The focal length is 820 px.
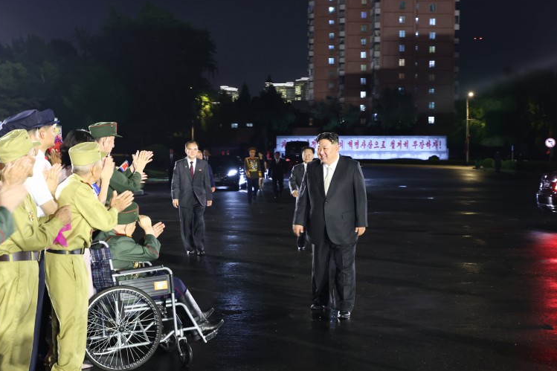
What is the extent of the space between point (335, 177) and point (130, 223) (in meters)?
2.56

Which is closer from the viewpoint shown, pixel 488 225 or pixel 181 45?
pixel 488 225

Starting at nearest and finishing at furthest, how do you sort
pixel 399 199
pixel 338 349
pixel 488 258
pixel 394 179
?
pixel 338 349 < pixel 488 258 < pixel 399 199 < pixel 394 179

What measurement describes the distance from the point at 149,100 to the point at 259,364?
203 ft

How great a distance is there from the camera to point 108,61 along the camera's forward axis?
6765 cm

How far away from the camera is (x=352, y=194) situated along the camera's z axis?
8.99m

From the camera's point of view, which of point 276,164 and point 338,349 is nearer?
point 338,349

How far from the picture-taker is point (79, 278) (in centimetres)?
578

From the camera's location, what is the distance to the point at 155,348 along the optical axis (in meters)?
6.61

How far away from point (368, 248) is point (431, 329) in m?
6.65

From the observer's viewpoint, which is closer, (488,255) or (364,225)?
(364,225)

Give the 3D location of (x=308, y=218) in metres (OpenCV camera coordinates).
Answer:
(0.33, 0.37, 9.17)

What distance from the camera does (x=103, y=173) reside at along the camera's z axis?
6.24 meters

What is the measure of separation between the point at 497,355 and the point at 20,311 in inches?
163

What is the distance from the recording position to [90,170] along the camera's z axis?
588cm

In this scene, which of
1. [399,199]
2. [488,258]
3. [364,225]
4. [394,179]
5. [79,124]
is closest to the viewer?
[364,225]

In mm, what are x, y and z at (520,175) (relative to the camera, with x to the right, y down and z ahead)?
(15990, -683, 55014)

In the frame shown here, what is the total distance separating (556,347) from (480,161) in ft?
221

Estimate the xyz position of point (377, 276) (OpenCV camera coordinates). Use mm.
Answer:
(1392, 1279, 11641)

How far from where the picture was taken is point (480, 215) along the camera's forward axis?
71.5 feet

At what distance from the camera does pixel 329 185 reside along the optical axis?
29.5ft

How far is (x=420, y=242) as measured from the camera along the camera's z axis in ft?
51.5

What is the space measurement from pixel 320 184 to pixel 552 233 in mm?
9943
